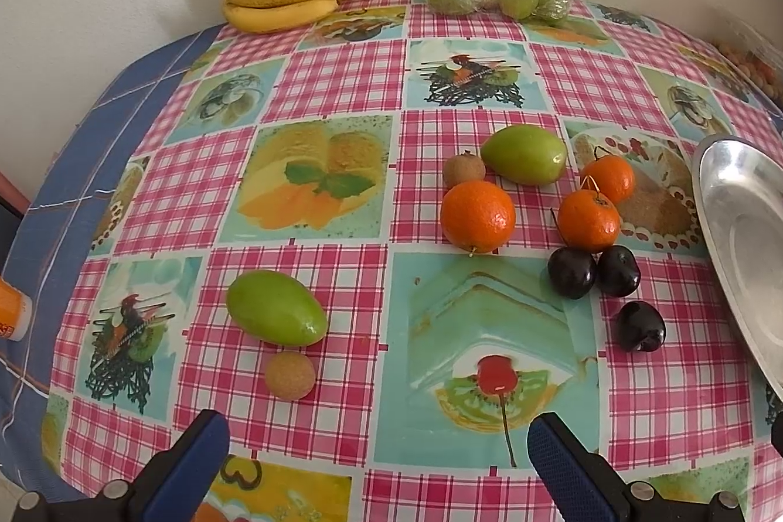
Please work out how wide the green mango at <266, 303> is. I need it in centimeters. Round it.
3

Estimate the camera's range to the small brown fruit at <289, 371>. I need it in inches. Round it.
7

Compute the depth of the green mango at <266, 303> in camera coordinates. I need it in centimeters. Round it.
17

